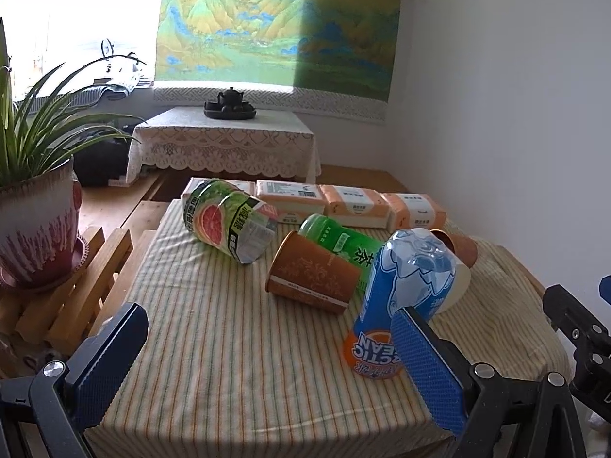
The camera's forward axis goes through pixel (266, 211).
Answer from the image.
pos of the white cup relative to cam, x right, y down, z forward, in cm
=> (22.4, 7.7, 29.2)
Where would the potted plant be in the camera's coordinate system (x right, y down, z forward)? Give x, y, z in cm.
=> (-26.3, 2.2, 24.4)
